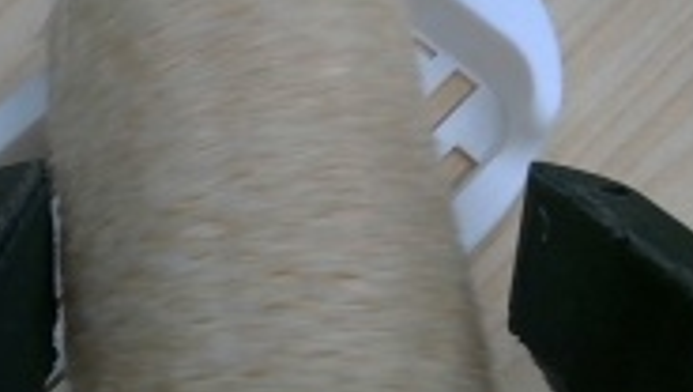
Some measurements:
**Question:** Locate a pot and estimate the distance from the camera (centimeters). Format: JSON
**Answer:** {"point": null, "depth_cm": null}

